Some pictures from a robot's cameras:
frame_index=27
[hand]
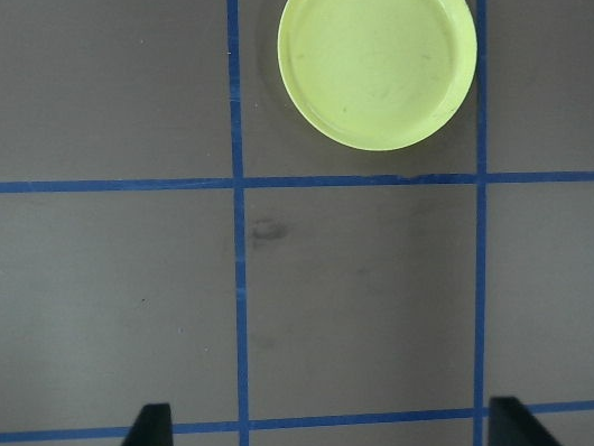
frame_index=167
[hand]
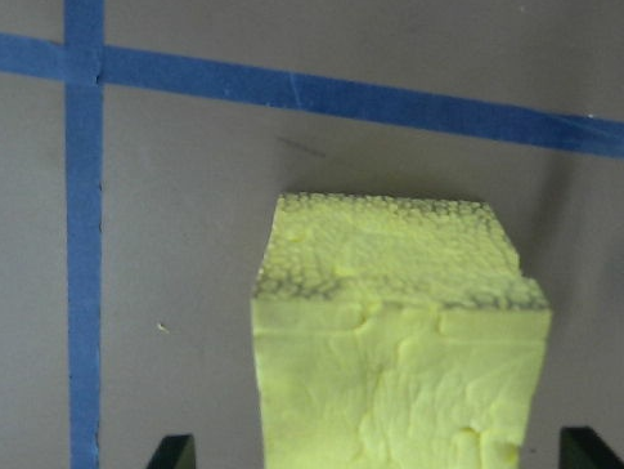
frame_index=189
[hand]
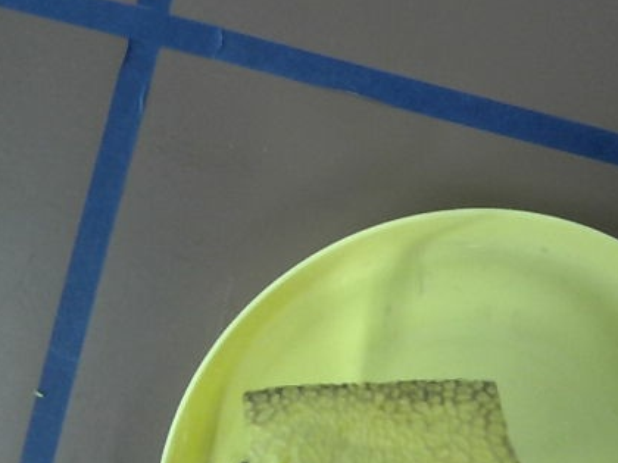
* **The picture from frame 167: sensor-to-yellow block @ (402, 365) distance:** 11.9 centimetres
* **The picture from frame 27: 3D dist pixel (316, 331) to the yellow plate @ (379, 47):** 28.0 centimetres
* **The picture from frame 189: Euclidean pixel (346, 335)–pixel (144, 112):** 9.3 centimetres
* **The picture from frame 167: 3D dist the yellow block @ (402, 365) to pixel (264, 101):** 8.0 centimetres
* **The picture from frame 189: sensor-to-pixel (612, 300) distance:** 20.7 centimetres
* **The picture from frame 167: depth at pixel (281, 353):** 11.9 centimetres
